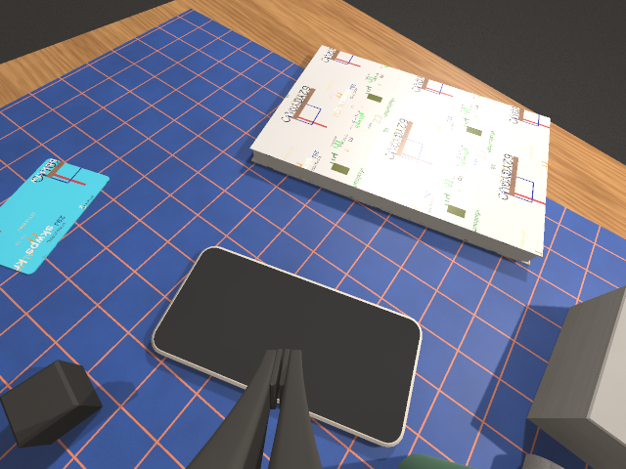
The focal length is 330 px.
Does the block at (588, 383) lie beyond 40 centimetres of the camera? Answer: Nope
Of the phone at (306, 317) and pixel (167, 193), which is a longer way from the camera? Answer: Pixel (167, 193)
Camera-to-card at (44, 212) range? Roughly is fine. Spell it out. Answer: Twenty-three centimetres
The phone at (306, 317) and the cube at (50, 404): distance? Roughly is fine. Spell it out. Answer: Thirteen centimetres
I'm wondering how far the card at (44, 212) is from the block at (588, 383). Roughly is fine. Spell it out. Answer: Thirty-five centimetres
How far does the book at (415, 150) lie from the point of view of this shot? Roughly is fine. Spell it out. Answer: Twenty-seven centimetres
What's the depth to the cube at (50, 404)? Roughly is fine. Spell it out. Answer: Sixteen centimetres
